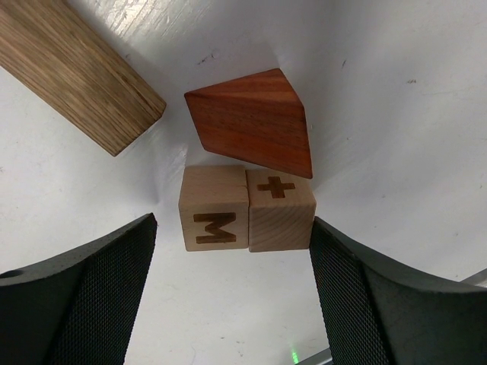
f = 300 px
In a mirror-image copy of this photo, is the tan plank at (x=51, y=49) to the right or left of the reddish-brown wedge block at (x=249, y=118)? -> right
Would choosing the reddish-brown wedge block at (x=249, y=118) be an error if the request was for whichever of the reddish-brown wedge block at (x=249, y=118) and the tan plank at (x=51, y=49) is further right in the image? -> no
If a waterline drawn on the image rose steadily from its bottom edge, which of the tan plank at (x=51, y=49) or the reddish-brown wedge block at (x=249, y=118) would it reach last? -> the tan plank
